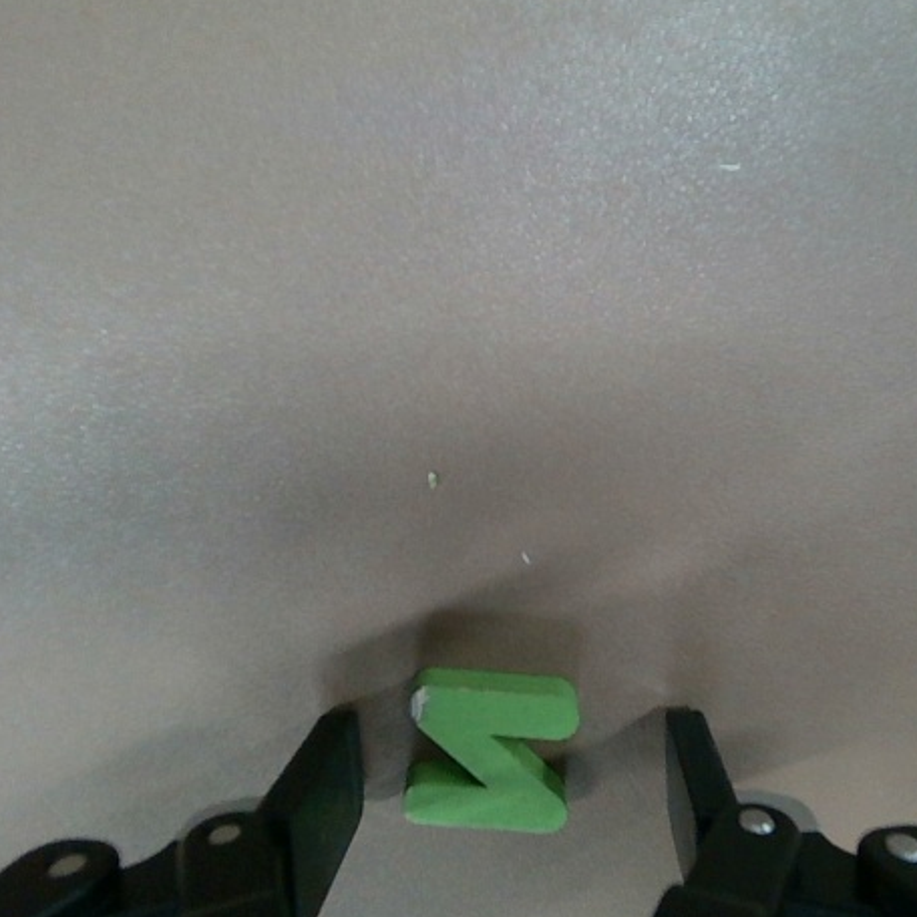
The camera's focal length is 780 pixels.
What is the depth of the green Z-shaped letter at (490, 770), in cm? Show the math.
Real size ≈ 3.0 cm
Endpoints: (486, 827), (498, 672)
Apparent size = √((498 - 486)² + (827 - 672)²) = 155 px
Depth = focal length · real size / apparent size = 780 · 3.0 / 155 = 15.1 cm
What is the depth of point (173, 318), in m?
0.133
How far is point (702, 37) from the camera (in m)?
0.126
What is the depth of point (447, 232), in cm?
13.2
